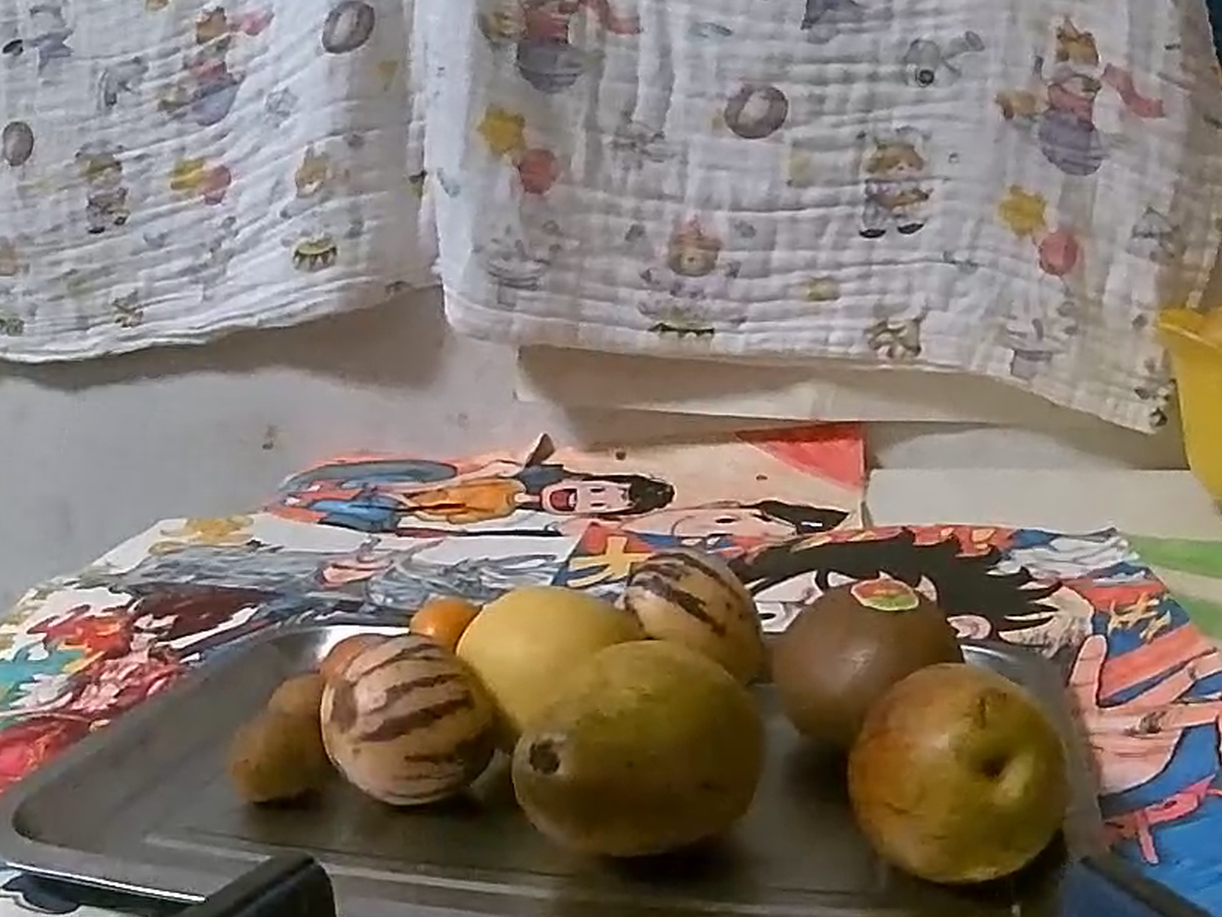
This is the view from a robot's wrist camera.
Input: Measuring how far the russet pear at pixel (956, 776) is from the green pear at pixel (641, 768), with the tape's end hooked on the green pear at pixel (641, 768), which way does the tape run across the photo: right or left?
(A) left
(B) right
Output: B
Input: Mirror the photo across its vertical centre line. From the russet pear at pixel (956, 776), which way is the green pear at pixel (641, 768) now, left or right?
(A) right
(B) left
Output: A
